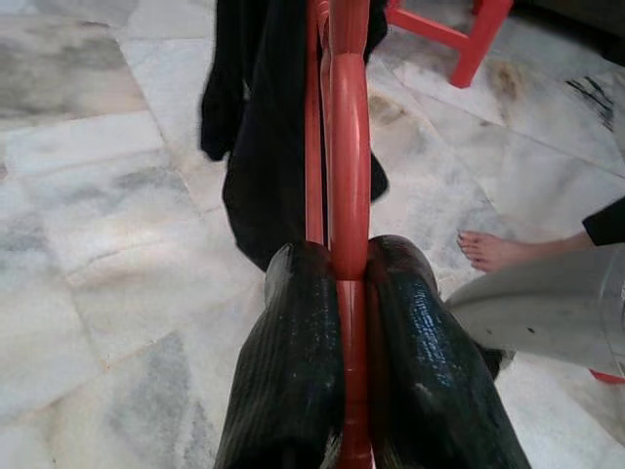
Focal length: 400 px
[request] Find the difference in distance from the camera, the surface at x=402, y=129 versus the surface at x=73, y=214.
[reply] 9.9 inches.
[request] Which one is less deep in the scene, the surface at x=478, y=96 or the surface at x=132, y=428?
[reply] The surface at x=132, y=428.
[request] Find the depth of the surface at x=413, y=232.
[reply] 35.5 inches.
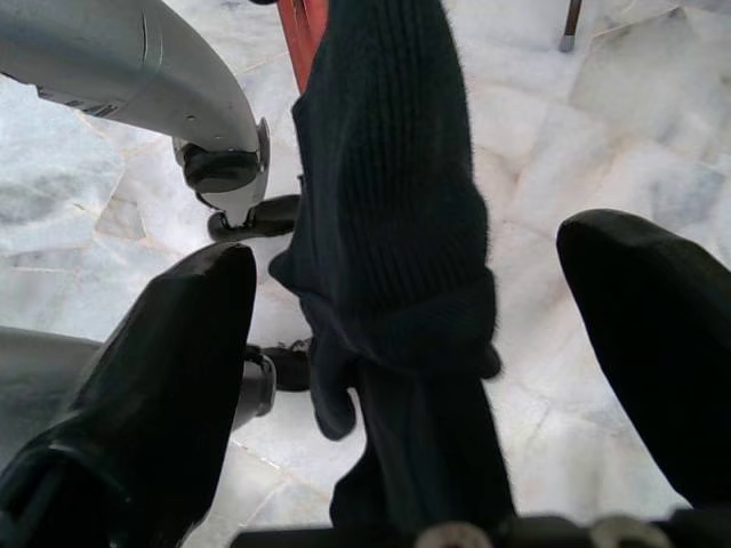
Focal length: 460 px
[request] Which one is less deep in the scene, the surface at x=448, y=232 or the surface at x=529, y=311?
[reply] The surface at x=448, y=232.
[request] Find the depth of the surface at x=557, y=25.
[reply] 36.0 inches.
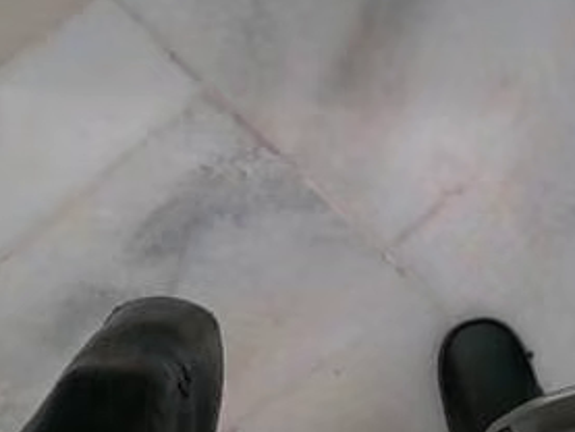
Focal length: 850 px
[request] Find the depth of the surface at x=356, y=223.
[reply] 24.8 inches.
